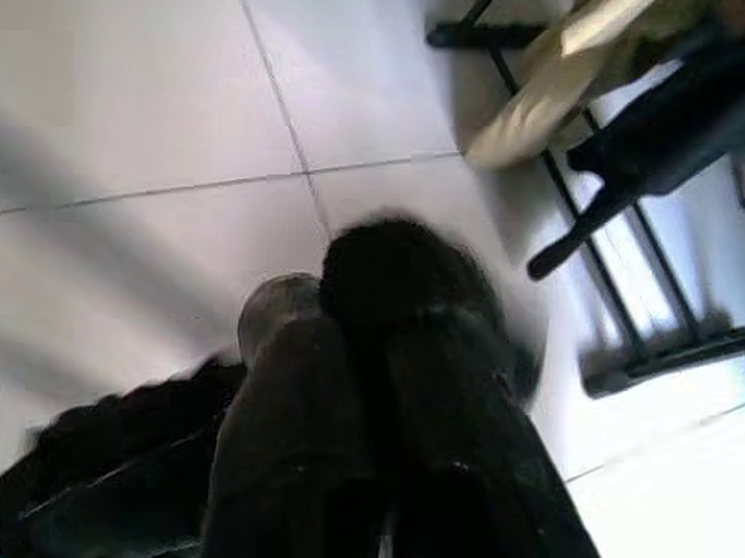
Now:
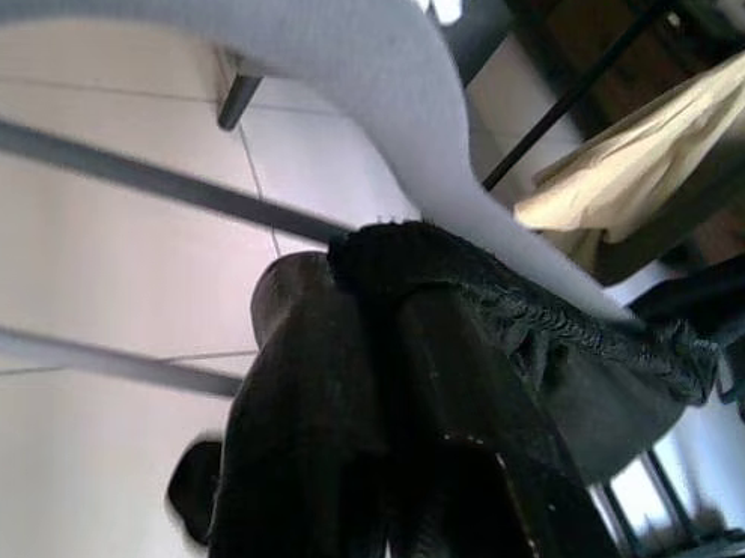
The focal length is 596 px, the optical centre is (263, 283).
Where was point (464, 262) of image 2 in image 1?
on the gripper
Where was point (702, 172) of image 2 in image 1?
out of view
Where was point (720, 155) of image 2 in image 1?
out of view
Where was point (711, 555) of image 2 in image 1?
[712, 344]
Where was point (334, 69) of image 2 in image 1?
out of view
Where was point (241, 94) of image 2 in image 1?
out of view
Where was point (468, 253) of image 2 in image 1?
on the gripper
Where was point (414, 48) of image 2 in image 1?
out of view
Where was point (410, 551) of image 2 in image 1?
on the gripper
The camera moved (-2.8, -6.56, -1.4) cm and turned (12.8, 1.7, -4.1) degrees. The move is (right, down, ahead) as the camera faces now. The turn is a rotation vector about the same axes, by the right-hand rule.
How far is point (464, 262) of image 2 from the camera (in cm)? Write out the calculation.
Match in image 1: it moves with the camera, so can't triangulate
Estimated depth ≈ 8.3 cm
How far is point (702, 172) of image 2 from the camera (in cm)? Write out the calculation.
Match in image 1: out of view, so can't triangulate
Estimated depth ≈ 75.0 cm
